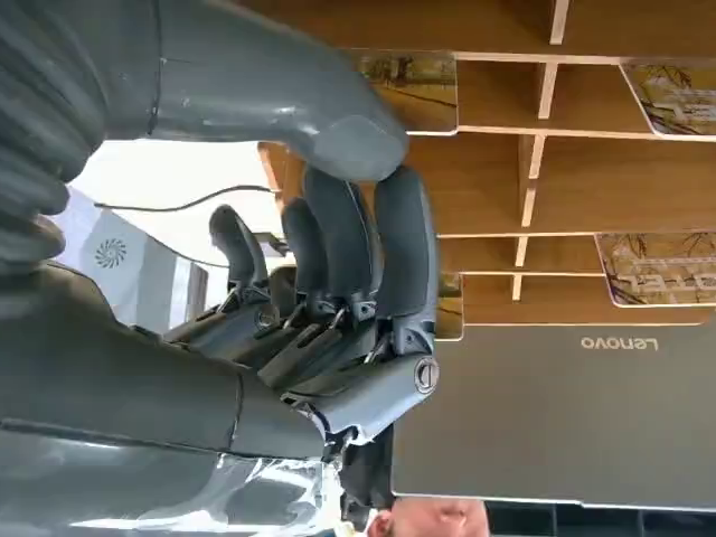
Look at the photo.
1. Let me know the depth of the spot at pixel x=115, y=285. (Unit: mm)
I'd estimate 1377 millimeters.
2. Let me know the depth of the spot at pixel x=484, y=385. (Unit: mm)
I'd estimate 369 millimeters.
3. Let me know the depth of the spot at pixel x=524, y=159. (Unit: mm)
I'd estimate 193 millimeters.
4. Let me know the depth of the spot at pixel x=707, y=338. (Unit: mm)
I'd estimate 365 millimeters.
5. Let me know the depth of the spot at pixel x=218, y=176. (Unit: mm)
I'd estimate 394 millimeters.
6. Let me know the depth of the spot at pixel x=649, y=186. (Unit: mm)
I'd estimate 196 millimeters.
